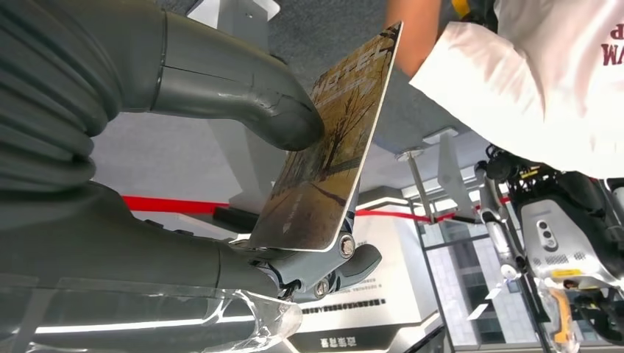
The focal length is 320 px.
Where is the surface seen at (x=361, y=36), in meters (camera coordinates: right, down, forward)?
(0.280, -0.798, 1.744)

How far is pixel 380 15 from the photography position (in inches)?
63.83

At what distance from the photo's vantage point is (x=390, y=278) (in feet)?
16.353

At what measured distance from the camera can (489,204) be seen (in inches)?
67.97

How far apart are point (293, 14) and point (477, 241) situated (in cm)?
563.8

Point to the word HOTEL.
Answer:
(352,72)

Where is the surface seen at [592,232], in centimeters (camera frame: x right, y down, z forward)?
(118.2, 21.6, 131.6)

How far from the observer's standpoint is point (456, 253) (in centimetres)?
590.6

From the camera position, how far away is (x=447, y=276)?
591.5 centimetres

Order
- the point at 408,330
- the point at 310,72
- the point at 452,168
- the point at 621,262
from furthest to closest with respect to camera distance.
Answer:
1. the point at 408,330
2. the point at 452,168
3. the point at 310,72
4. the point at 621,262

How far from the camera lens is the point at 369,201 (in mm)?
5361

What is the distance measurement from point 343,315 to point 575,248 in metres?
4.399

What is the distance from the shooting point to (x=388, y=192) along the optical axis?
543.0 centimetres

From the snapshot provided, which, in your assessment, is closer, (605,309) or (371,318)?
(605,309)

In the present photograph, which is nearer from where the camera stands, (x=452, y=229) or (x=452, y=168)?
(x=452, y=168)

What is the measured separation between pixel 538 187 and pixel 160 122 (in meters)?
2.235

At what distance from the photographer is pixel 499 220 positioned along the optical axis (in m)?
1.681

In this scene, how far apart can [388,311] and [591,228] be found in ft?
13.165
